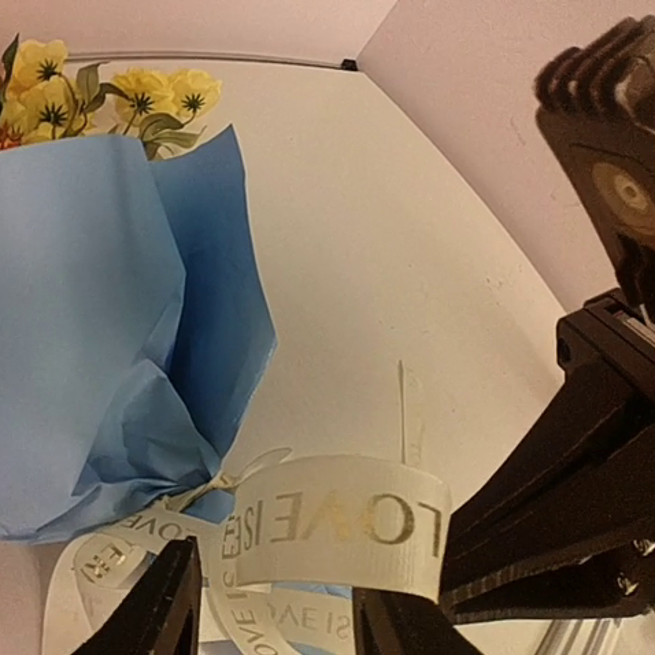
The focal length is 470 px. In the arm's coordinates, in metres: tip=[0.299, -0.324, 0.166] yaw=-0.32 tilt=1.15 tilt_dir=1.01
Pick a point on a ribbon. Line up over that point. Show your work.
Ribbon: at (337, 528)
Where the gripper would land: (284, 556)
Gap right in the image ≈ -0.003 m
Gap up in the image ≈ 0.002 m
Image right, in the arm's axes = (cos(yaw), sin(yaw)) = (cos(-0.32), sin(-0.32)) = (0.949, -0.315)
Image up, in the arm's axes = (-sin(yaw), cos(yaw)) = (0.315, 0.949)
Move = gap right × image right + gap up × image up = -0.003 × (0.949, -0.315) + 0.002 × (0.315, 0.949) = (-0.002, 0.003) m
Target = tip + move = (0.299, -0.324) + (-0.002, 0.003) = (0.297, -0.321) m
Length of the move = √((-0.002)² + 0.003²) = 0.004 m
Lined up already (within 0.02 m)? 0.004 < 0.02, so yes
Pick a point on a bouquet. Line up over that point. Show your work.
Bouquet: at (34, 317)
Where the gripper would land: (284, 556)
Gap right in the image ≈ -0.071 m
Gap up in the image ≈ 0.070 m
Image right, in the arm's axes = (cos(yaw), sin(yaw)) = (cos(-0.32), sin(-0.32)) = (0.949, -0.315)
Image up, in the arm's axes = (-sin(yaw), cos(yaw)) = (0.315, 0.949)
Move = gap right × image right + gap up × image up = -0.071 × (0.949, -0.315) + 0.070 × (0.315, 0.949) = (-0.045, 0.089) m
Target = tip + move = (0.299, -0.324) + (-0.045, 0.089) = (0.254, -0.235) m
Length of the move = √((-0.045)² + 0.089²) = 0.100 m
Lined up already (within 0.02 m)? 0.100 ≥ 0.02, so no
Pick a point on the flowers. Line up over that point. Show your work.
Flowers: at (62, 103)
Where the gripper would land: (284, 556)
Gap right in the image ≈ -0.133 m
Gap up in the image ≈ 0.302 m
Image right, in the arm's axes = (cos(yaw), sin(yaw)) = (cos(-0.32), sin(-0.32)) = (0.949, -0.315)
Image up, in the arm's axes = (-sin(yaw), cos(yaw)) = (0.315, 0.949)
Move = gap right × image right + gap up × image up = -0.133 × (0.949, -0.315) + 0.302 × (0.315, 0.949) = (-0.031, 0.328) m
Target = tip + move = (0.299, -0.324) + (-0.031, 0.328) = (0.268, 0.004) m
Length of the move = √((-0.031)² + 0.328²) = 0.329 m
Lined up already (within 0.02 m)? 0.329 ≥ 0.02, so no
